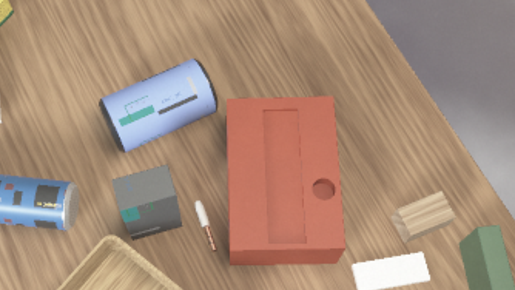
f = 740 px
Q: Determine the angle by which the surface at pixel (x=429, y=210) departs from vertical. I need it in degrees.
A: 90
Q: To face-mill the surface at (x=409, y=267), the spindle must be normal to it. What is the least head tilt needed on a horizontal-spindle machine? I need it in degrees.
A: 90
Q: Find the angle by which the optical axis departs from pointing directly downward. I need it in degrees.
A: 23
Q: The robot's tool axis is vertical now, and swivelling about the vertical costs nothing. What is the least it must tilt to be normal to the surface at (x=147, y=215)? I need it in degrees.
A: 90
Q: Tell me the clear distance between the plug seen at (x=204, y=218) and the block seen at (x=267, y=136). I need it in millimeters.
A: 13
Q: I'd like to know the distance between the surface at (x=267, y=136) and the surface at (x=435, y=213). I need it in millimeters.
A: 196
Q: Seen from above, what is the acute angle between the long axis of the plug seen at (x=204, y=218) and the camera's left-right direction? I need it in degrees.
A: 70
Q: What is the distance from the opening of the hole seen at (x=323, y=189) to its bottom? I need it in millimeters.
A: 16
